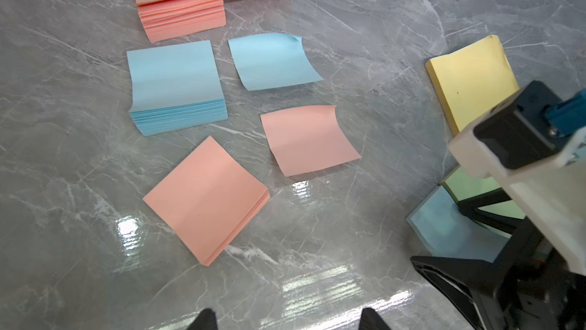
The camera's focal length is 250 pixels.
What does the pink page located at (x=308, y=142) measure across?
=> To fit around the pink page located at (x=308, y=142), the fingers should spread 74 millimetres.
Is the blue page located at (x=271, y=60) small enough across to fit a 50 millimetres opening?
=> no
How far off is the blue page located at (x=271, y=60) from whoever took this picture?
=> The blue page located at (x=271, y=60) has a depth from the camera of 259 millimetres.
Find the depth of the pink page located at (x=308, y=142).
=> In this image, the depth of the pink page located at (x=308, y=142) is roughly 246 millimetres.
